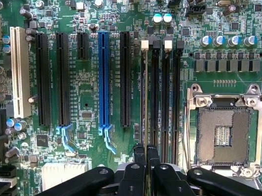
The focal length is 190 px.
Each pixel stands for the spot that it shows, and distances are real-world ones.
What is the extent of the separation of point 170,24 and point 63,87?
0.389 ft

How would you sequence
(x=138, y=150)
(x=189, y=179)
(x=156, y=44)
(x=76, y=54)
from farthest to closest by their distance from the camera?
1. (x=76, y=54)
2. (x=156, y=44)
3. (x=138, y=150)
4. (x=189, y=179)

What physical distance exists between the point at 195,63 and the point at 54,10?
0.477ft

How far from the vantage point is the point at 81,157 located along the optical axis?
198mm

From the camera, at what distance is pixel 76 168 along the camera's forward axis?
0.636 ft

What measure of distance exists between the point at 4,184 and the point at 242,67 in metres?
0.258

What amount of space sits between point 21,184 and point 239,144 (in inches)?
8.99

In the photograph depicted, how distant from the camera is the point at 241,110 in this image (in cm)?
18.7

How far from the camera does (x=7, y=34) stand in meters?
0.188

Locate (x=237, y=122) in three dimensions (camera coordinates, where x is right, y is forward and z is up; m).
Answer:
(0.103, 0.189, -0.024)

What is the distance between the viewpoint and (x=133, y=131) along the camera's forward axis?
0.195 meters

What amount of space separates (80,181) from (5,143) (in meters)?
0.149

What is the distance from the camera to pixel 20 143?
0.658 ft

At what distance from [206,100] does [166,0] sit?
103 mm

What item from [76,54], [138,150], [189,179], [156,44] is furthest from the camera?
[76,54]

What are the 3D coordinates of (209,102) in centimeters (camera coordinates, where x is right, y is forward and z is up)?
(7.5, 18.7, -0.5)

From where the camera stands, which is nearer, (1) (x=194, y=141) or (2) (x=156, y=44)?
(2) (x=156, y=44)

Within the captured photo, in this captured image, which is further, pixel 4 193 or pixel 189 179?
pixel 4 193

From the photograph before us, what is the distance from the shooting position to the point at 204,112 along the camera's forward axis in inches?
7.43

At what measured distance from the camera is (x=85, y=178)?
0.094m

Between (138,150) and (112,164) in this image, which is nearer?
(138,150)

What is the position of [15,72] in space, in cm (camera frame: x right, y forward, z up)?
(-10.7, 17.8, 2.4)

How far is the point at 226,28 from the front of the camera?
182 mm
